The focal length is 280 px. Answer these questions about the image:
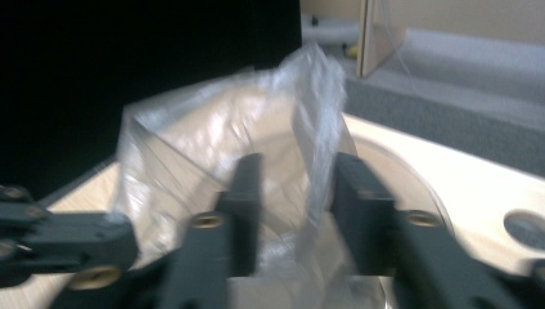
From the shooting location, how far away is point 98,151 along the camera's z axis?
3.561 feet

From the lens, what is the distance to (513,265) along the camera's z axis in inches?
11.01

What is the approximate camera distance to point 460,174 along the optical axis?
367 mm

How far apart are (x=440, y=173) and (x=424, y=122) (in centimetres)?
113.6

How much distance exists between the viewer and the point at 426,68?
1.708 metres

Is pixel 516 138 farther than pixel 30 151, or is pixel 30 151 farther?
pixel 516 138

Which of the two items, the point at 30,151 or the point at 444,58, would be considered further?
the point at 444,58

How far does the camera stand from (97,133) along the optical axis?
3.455 feet

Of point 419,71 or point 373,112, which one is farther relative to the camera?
point 419,71

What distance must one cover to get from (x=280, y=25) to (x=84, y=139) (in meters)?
1.242

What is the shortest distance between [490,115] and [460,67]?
47.2cm

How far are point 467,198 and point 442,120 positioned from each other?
1.205 meters

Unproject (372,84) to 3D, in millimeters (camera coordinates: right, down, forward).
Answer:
(603, -427, 1667)

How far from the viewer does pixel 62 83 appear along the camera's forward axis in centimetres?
88.6

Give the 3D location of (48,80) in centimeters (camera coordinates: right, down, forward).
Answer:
(-69.0, -23.3, 85.5)

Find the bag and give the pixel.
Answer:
[223,130]

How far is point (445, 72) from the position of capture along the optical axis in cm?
164.7

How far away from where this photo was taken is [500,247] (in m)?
0.294
